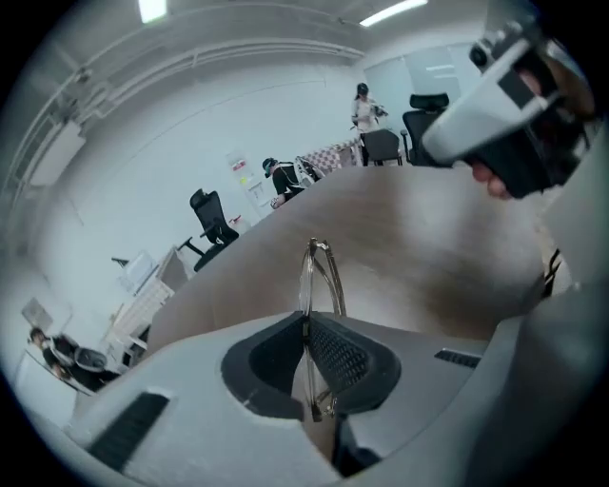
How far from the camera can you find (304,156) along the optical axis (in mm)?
2303

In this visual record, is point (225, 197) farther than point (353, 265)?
Yes

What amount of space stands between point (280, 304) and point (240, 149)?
2.239 m

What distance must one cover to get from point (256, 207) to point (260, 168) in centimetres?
63.9

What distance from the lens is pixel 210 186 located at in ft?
5.824

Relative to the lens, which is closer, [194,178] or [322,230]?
[322,230]

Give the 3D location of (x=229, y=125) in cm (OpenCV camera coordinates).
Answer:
(-108.8, -170.4, 163.8)

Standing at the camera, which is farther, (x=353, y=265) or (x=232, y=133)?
(x=232, y=133)

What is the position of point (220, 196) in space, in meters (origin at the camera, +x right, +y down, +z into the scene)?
(-1.218, -0.648, 1.881)

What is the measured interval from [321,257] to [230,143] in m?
2.332

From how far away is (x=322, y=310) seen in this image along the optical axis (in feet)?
0.682

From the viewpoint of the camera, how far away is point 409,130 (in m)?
0.942

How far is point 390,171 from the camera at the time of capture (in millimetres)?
481

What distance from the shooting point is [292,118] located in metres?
2.077

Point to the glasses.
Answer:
[320,276]

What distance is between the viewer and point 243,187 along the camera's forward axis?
1941mm

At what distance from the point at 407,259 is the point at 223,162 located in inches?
92.89

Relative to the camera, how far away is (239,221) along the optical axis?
1.863 meters
